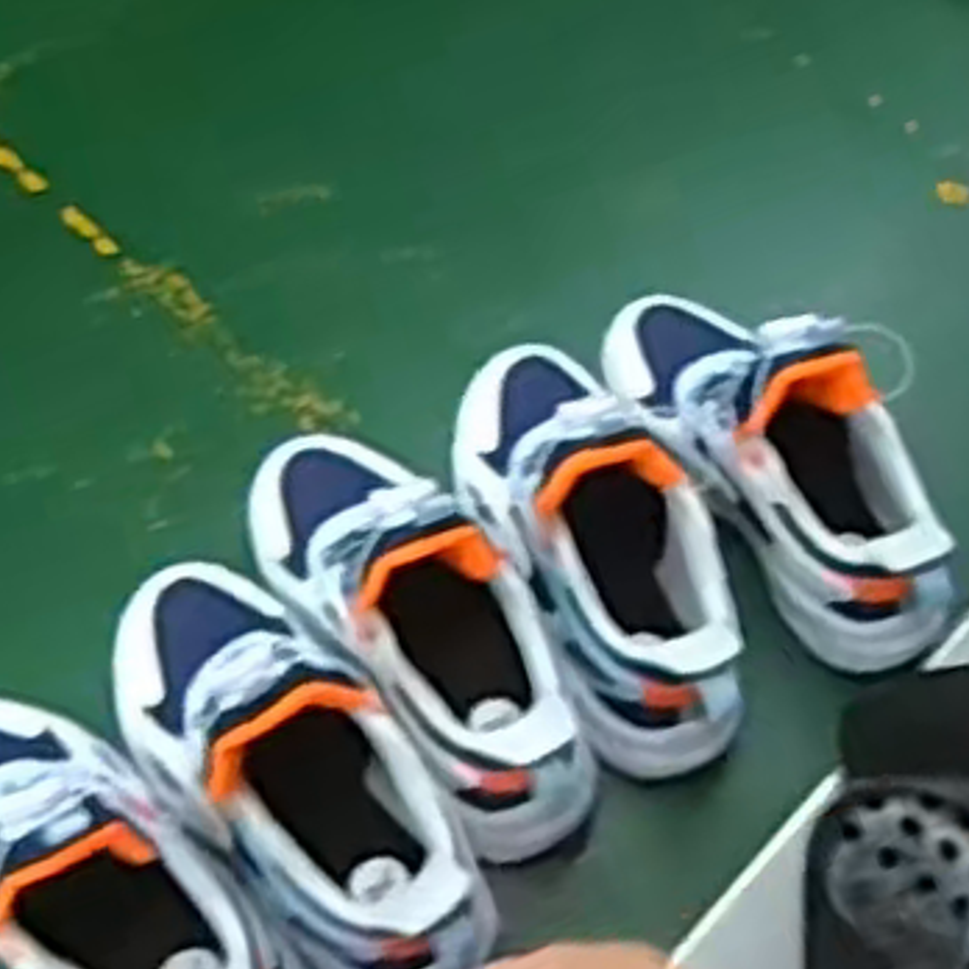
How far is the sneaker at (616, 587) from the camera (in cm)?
70.9
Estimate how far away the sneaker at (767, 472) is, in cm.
74.3
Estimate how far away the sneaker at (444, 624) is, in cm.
67.5
